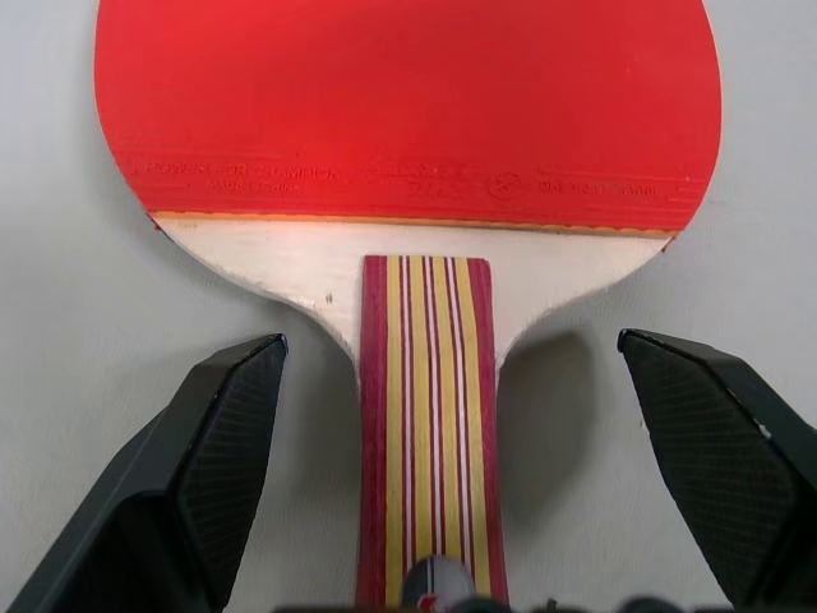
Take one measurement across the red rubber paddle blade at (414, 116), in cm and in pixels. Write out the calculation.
Real size ≈ 13.9 cm
Edges: (101, 116), (719, 116)
Apparent size = 719 − 101 = 618 px
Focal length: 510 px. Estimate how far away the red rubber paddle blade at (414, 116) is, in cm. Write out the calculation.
Distance = focal length × real size / apparent size = 510 × 13.9 / 618 = 11.5 cm
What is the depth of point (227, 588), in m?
0.072
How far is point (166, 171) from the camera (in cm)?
10.4
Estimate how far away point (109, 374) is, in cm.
10.3
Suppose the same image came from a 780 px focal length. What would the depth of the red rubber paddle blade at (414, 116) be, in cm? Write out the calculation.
Distance = focal length × real size / apparent size = 780 × 13.9 / 618 = 17.5 cm
